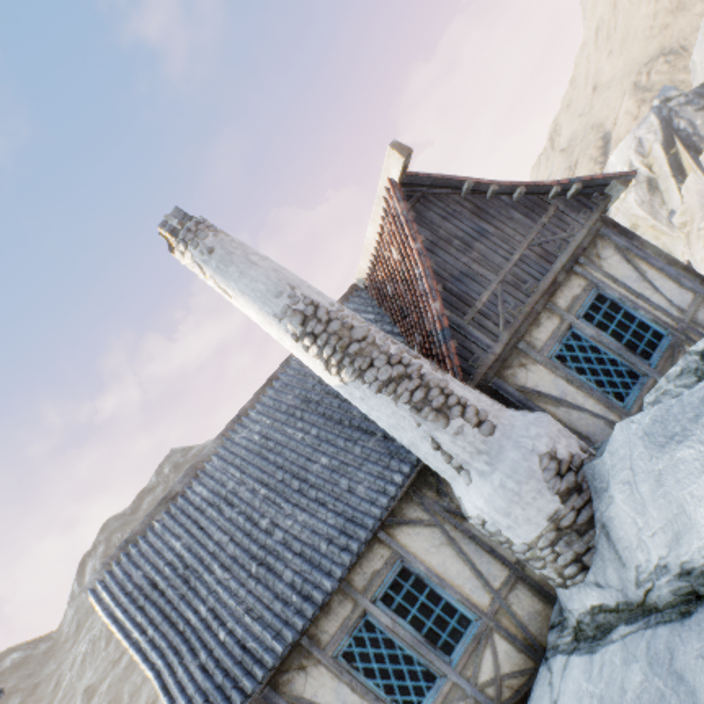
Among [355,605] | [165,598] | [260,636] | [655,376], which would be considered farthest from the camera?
[655,376]

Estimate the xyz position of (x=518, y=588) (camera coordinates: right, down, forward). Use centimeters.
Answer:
(227, 328, 710)

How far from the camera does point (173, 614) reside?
6996 mm

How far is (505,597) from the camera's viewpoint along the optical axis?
7005mm

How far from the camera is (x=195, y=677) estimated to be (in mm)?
6130

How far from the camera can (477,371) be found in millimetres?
7475

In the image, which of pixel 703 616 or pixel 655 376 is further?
pixel 655 376

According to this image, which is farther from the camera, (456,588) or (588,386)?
(588,386)

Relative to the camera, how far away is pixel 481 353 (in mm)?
7661

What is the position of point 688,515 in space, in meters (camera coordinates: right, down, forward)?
(3.13, 1.55, 5.03)

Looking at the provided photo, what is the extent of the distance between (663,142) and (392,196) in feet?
101

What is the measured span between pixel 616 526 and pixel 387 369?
314 centimetres

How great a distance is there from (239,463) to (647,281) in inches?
284

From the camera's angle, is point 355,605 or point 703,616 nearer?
point 703,616

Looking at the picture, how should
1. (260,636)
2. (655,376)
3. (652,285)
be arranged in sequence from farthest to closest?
(652,285)
(655,376)
(260,636)

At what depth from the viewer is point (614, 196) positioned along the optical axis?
9130 mm

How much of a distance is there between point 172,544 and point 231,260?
15.2 feet

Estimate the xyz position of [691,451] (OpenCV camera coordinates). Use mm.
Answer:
(3154, 958, 5086)

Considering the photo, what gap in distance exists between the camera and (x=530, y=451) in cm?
639

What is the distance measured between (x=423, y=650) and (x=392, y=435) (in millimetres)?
2841

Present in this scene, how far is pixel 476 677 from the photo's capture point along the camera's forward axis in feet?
21.4

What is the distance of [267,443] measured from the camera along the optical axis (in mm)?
8853

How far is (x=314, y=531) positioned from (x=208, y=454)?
10.1ft
